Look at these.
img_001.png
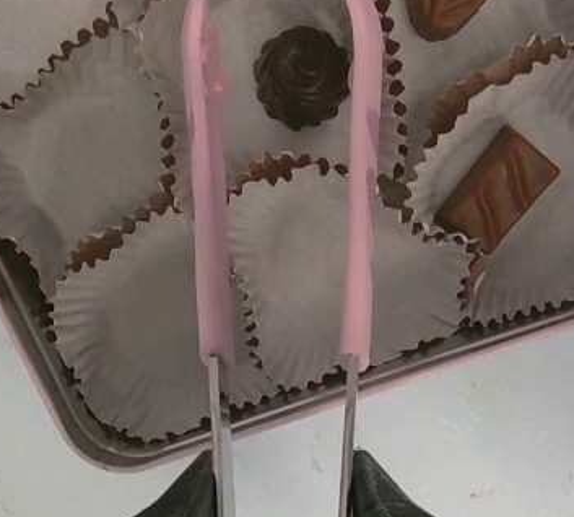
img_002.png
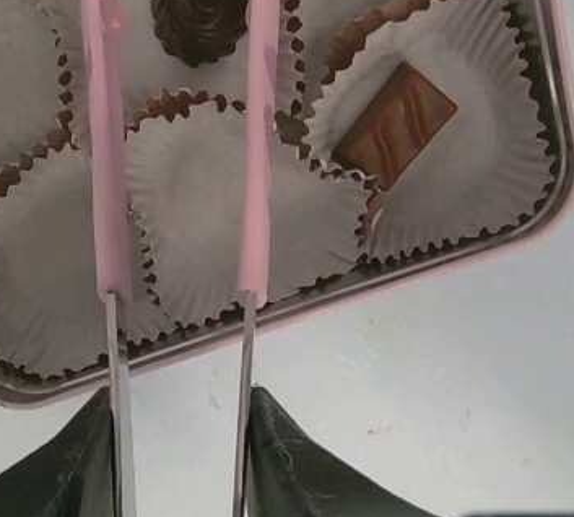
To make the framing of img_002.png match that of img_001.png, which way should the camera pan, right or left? left
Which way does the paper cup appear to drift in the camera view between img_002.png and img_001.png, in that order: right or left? right
